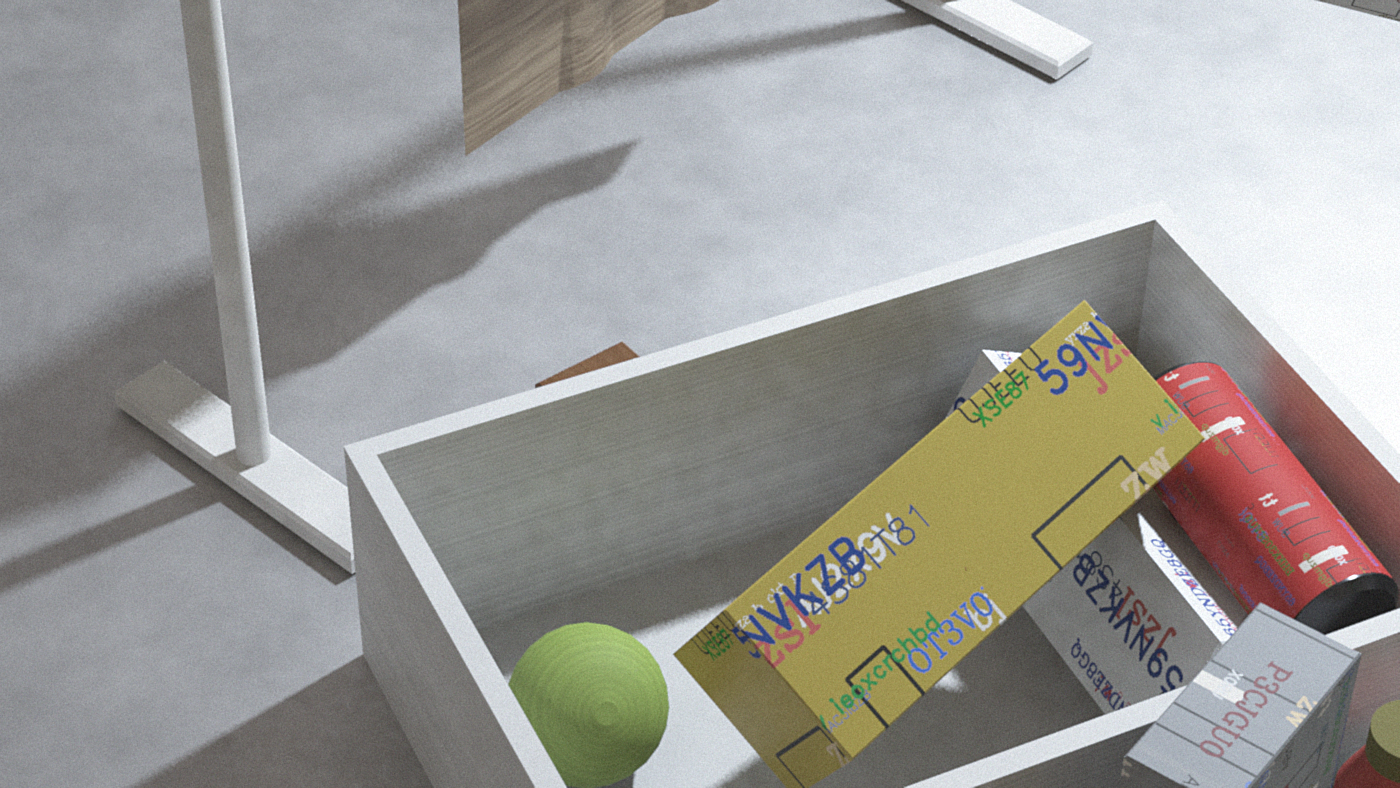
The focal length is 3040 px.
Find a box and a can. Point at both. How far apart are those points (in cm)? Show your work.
Box: at (938, 550), depth: about 113.9 cm
Can: at (1265, 512), depth: about 119.1 cm
Difference in the image plane: about 13.3 cm
Depth difference = 119.1 - 113.9 = 5.2 cm
Straight-line distance = sqrt(difference in the image plane^2 + depth difference^2) = sqrt(13.3^2 + 5.2^2) = 14.3 cm
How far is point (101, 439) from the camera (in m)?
1.39
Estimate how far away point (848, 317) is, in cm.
127.4
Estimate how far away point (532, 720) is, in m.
1.19
